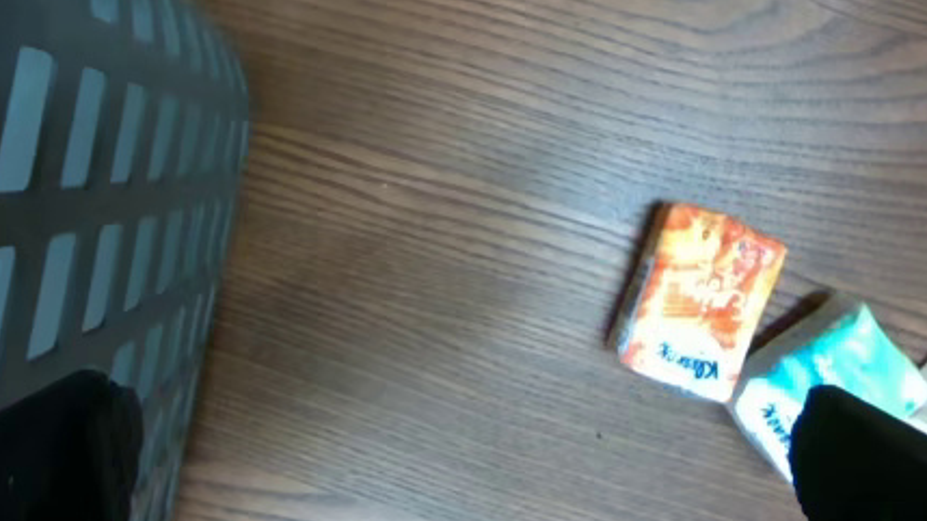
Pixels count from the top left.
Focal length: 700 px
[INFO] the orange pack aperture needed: 6 cm.
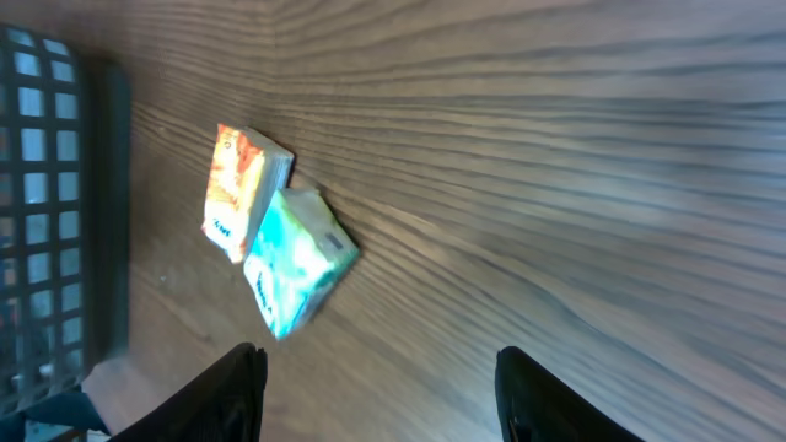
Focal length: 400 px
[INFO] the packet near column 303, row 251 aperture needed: 5 cm.
